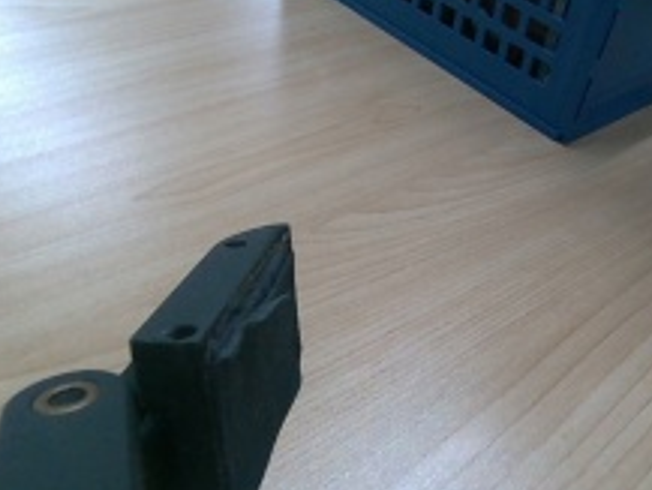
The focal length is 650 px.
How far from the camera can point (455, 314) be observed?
0.245 metres

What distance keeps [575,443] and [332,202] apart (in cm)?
14.3

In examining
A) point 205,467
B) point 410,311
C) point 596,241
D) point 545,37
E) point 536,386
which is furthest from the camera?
point 545,37

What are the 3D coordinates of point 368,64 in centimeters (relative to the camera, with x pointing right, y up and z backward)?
(2.6, 10.3, -38.3)

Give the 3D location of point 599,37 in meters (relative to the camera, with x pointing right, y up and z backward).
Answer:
(0.131, 0.100, -0.301)

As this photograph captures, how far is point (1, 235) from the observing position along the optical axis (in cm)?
26.3

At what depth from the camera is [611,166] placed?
0.326m

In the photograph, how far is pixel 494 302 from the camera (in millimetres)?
250

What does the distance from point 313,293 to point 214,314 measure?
0.169m

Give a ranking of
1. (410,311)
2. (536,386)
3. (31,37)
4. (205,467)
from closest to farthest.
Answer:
(205,467)
(536,386)
(410,311)
(31,37)

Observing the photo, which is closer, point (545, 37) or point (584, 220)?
point (584, 220)

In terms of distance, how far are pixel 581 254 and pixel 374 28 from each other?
0.709ft

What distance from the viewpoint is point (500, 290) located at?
10.05 inches

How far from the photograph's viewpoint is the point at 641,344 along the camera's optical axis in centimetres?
23.8

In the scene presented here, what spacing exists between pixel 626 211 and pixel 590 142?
5.8 centimetres

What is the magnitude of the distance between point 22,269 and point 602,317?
0.217m

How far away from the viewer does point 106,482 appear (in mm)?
64

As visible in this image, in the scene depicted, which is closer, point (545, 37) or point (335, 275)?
point (335, 275)

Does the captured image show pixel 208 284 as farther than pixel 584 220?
No

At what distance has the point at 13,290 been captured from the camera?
0.799ft

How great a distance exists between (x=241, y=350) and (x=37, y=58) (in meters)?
0.318

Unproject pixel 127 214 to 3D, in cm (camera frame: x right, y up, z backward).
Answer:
(-7.6, 1.1, -27.5)

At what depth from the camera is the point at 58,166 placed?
0.968 ft
